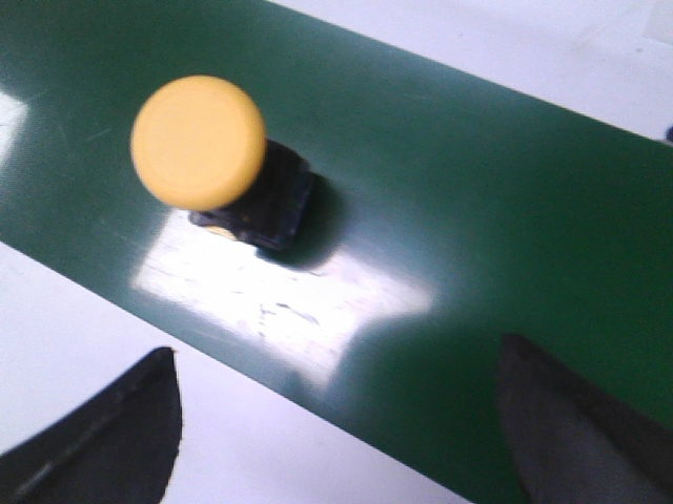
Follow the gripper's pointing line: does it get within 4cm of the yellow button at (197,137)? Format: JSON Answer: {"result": false}
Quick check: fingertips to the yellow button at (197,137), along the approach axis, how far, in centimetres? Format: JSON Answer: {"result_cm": 3.6}
